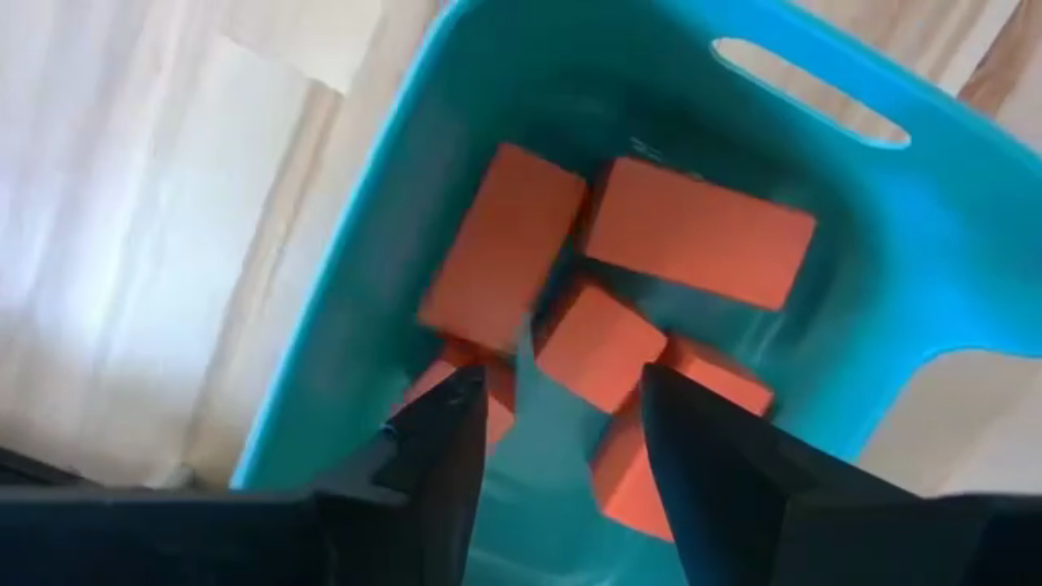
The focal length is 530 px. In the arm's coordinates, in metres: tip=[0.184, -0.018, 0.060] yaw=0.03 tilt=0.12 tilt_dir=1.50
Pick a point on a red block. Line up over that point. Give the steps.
Red block: at (598, 342)
Going straight down, the gripper lands at: (556, 319)
Offset right in the picture ≈ 0.013 m
Offset up in the picture ≈ -0.007 m
Picture right, in the arm's axes = (cos(yaw), sin(yaw)) = (cos(0.03), sin(0.03)) = (1.000, 0.030)
Picture up, in the arm's axes = (-sin(yaw), cos(yaw)) = (-0.030, 1.000)
Move = offset right × picture right + offset up × picture up = 0.013 × (1.000, 0.030) + (-0.007) × (-0.030, 1.000) = (0.013, -0.007) m
New position = tip + move = (0.184, -0.018) + (0.013, -0.007) = (0.197, -0.025) m
Distance to move = √(0.013² + (-0.007)²) = 0.015 m
Lined up to begin with (within 0.02 m)? 0.015 < 0.02, so yes
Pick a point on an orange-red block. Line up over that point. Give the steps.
Orange-red block: at (624, 481)
Going straight down, the gripper lands at: (556, 319)
Offset right in the picture ≈ 0.022 m
Offset up in the picture ≈ -0.053 m
Picture right, in the arm's axes = (cos(yaw), sin(yaw)) = (cos(0.03), sin(0.03)) = (1.000, 0.030)
Picture up, in the arm's axes = (-sin(yaw), cos(yaw)) = (-0.030, 1.000)
Move = offset right × picture right + offset up × picture up = 0.022 × (1.000, 0.030) + (-0.053) × (-0.030, 1.000) = (0.024, -0.052) m
New position = tip + move = (0.184, -0.018) + (0.024, -0.052) = (0.208, -0.070) m
Distance to move = √(0.024² + (-0.052)²) = 0.057 m
Lined up to begin with (within 0.02 m)? 0.057 ≥ 0.02, so no
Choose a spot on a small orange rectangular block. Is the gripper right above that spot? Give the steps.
Small orange rectangular block: at (686, 230)
Going straight down, the gripper lands at: (556, 319)
Offset right in the picture ≈ 0.036 m
Offset up in the picture ≈ 0.028 m
Picture right, in the arm's axes = (cos(yaw), sin(yaw)) = (cos(0.03), sin(0.03)) = (1.000, 0.030)
Picture up, in the arm's axes = (-sin(yaw), cos(yaw)) = (-0.030, 1.000)
Move = offset right × picture right + offset up × picture up = 0.036 × (1.000, 0.030) + 0.028 × (-0.030, 1.000) = (0.035, 0.029) m
New position = tip + move = (0.184, -0.018) + (0.035, 0.029) = (0.219, 0.011) m
Distance to move = √(0.035² + 0.029²) = 0.045 m
Lined up (within 0.02 m)? 0.045 ≥ 0.02, so no
